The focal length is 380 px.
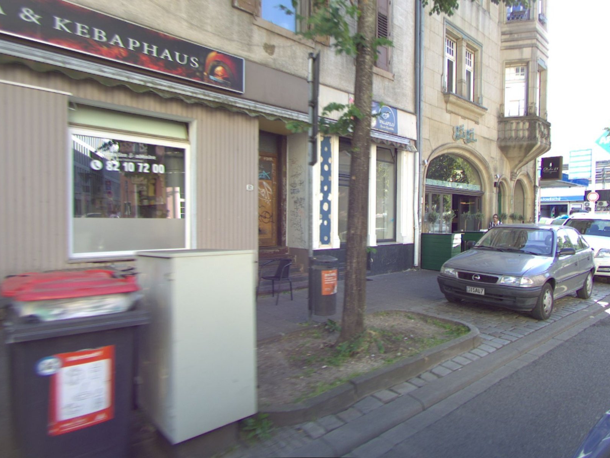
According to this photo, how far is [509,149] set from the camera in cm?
1453

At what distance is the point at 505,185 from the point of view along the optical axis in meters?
15.1

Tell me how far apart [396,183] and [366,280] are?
319 centimetres

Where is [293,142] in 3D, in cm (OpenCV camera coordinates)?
(-27, -191, 866)

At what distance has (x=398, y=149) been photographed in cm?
1040

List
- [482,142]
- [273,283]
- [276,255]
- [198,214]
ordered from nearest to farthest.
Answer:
[198,214], [273,283], [276,255], [482,142]

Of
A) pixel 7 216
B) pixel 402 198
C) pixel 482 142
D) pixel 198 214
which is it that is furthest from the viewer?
pixel 482 142

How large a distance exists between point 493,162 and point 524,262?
9.57m

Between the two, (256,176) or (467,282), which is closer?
(467,282)

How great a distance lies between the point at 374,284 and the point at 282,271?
230 centimetres

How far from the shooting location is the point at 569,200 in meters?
41.7

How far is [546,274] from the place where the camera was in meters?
5.45

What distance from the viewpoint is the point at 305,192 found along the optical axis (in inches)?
330

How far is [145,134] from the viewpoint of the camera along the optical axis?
622 centimetres

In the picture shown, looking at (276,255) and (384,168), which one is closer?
(276,255)

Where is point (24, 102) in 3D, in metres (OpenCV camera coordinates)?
(-3.66, -1.58, 5.00)

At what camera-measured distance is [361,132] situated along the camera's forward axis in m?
4.06

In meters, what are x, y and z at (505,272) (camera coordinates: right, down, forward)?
(2.97, 0.62, 5.55)

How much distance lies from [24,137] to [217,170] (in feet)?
8.96

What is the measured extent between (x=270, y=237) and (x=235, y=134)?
2747 millimetres

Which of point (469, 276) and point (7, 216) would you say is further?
point (469, 276)

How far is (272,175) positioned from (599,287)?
25.1 feet

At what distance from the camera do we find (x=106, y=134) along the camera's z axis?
5867 mm
